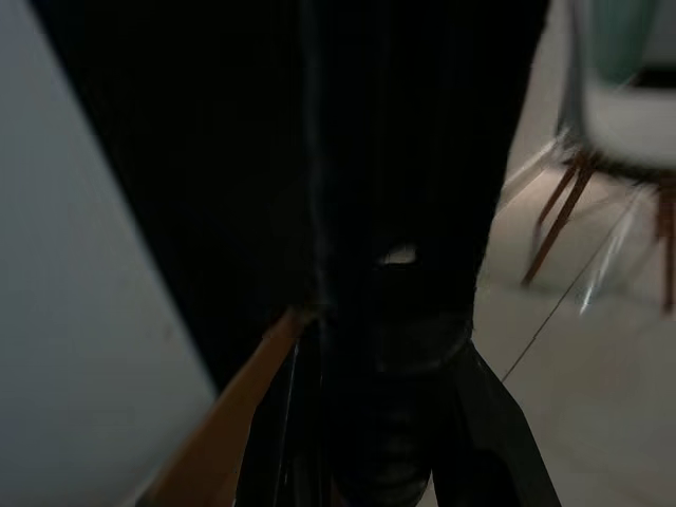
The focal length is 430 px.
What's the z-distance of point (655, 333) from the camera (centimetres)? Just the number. 92.3
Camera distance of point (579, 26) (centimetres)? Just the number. 81.0
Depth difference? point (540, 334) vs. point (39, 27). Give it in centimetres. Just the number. 53.1
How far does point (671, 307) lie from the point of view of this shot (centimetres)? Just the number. 96.7
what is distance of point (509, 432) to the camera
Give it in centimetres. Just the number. 6.7
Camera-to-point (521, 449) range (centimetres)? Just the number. 6.5
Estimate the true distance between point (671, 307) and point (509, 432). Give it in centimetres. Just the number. 116.6
